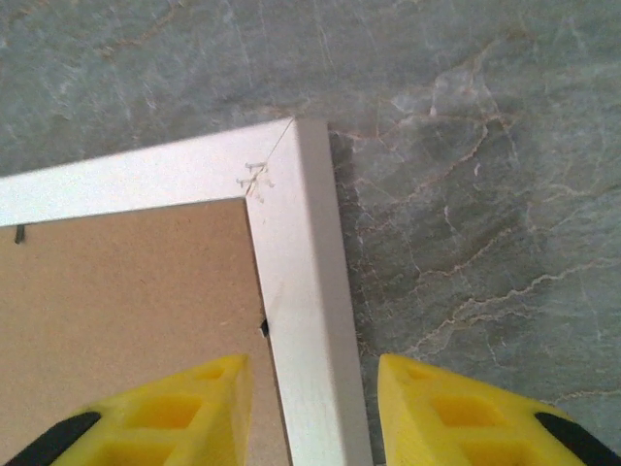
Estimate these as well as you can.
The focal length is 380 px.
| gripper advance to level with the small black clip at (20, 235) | 7.4 cm |
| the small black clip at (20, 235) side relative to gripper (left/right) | left |
